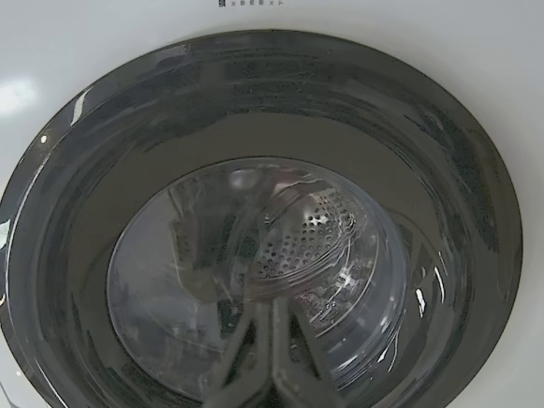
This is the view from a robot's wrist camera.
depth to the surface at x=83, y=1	36 cm
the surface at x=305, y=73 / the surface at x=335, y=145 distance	7 cm
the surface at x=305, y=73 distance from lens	37 cm
